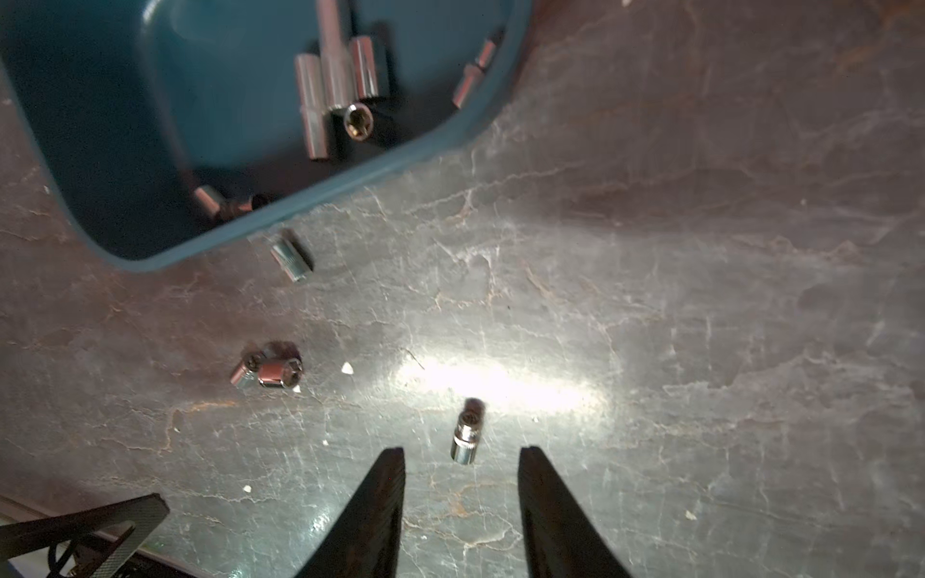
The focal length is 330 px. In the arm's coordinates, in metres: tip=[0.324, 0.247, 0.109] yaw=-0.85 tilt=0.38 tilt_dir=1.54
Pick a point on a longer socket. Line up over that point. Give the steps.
Longer socket: pixel (345, 97)
Spot straight below the gripper: (506, 341)
Error right in the image ≈ -0.083 m
Error up in the image ≈ 0.121 m
Image right, in the arm's axes = (cos(yaw), sin(yaw)) = (cos(-0.85), sin(-0.85)) = (0.660, -0.751)
Image up, in the arm's axes = (-sin(yaw), cos(yaw)) = (0.751, 0.660)
Move = error right · image right + error up · image up = -0.083 · (0.660, -0.751) + 0.121 · (0.751, 0.660) = (0.036, 0.142) m
New position = tip + move = (0.324, 0.247) + (0.036, 0.142) = (0.360, 0.389) m
Distance to move = √(0.036² + 0.142²) = 0.146 m
Lined up to begin with (within 0.02 m)? 0.146 ≥ 0.02, so no
